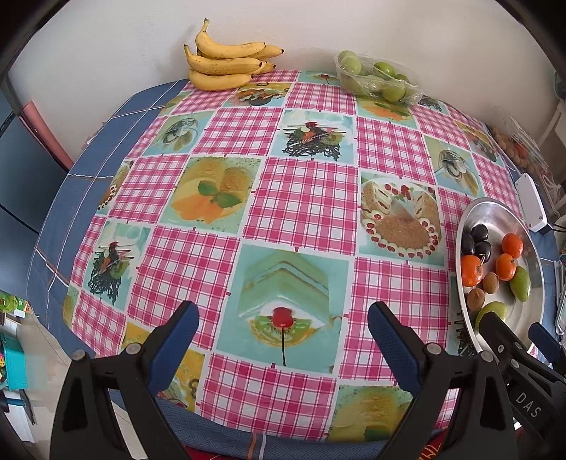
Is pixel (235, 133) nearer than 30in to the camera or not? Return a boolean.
True
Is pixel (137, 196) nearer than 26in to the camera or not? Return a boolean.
True
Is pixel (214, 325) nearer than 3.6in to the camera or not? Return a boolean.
False
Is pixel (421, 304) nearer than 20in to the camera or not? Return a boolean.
True
